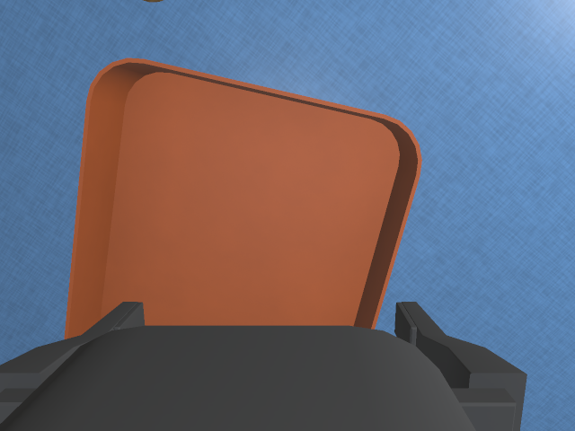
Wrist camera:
Find the distance between the bin seen at <234, 203> and the camera. Round it. Answer: That's 30 cm.
If I'm looking through this camera, how far away is the spot at pixel <521, 275>? Round it. Answer: Depth: 31 cm.
Estimate the distance from the camera to the spot at pixel <185, 235>. Round it. Answer: Estimated at 31 cm.
